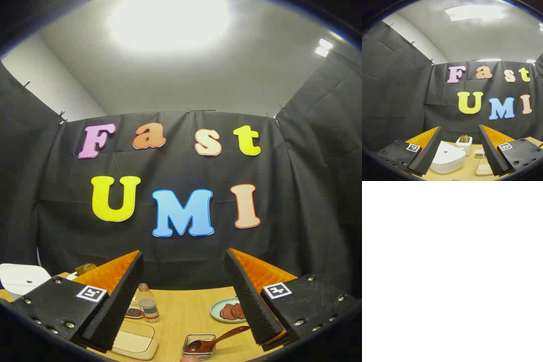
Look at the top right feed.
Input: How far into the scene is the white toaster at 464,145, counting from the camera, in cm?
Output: around 50.8 centimeters
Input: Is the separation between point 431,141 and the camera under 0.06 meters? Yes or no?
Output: no
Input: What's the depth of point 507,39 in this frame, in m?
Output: around 1.492 meters
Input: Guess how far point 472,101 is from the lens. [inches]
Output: around 39.2 inches
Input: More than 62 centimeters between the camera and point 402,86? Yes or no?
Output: yes
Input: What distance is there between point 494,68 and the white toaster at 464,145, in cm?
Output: around 119.1 centimeters
